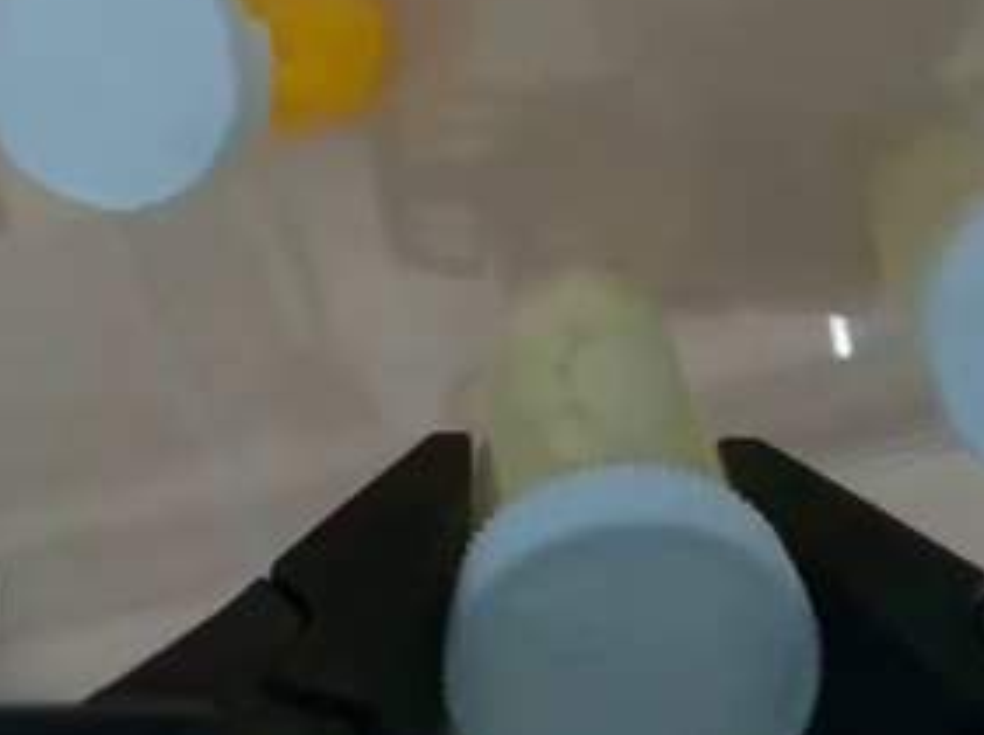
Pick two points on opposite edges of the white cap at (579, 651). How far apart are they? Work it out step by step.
Actual size: about 2.5 cm
Opposite edges: (449, 651), (817, 651)
Apparent size = 817 - 449 = 368 px
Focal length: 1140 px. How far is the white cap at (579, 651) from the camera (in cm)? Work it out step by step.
Depth = focal length * actual size / apparent size = 1140 * 2.5 / 368 = 7.7 cm
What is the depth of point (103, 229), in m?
0.180
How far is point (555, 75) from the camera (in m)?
0.163
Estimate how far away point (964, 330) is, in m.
0.099
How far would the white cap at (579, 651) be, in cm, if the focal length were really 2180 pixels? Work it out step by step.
Depth = focal length * actual size / apparent size = 2180 * 2.5 / 368 = 14.8 cm
